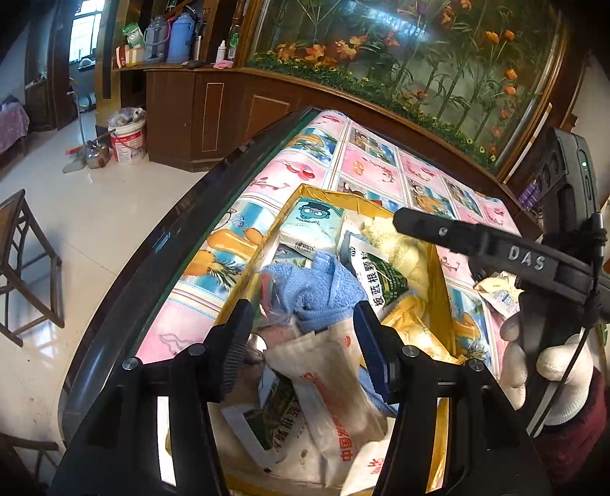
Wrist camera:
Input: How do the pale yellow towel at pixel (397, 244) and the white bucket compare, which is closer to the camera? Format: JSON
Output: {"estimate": "pale yellow towel"}
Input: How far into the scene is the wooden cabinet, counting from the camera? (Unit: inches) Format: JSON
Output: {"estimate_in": 46.3}
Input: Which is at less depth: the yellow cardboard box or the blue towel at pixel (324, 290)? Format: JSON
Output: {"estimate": "blue towel"}
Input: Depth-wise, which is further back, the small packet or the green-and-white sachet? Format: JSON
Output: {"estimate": "small packet"}
